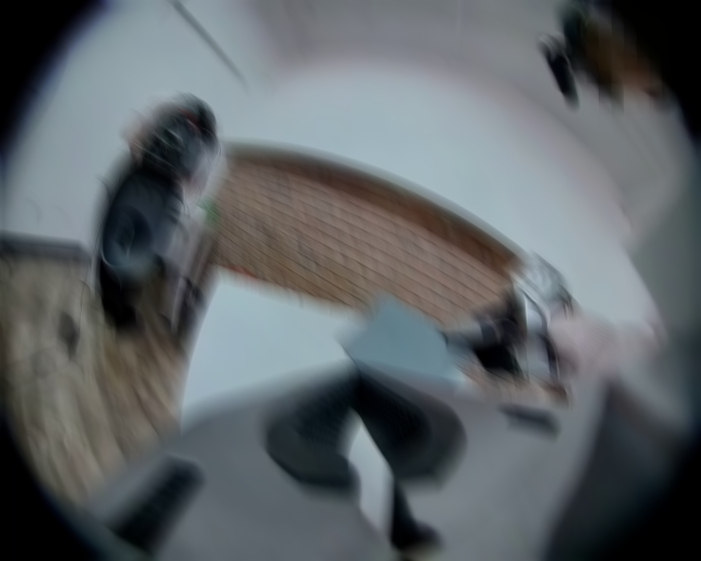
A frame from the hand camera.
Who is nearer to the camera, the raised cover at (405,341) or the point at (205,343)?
the point at (205,343)
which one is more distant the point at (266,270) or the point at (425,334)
the point at (266,270)
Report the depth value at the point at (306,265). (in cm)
~98cm
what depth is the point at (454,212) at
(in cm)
~74cm
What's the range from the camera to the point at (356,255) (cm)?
~92cm
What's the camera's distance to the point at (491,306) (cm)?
~76cm
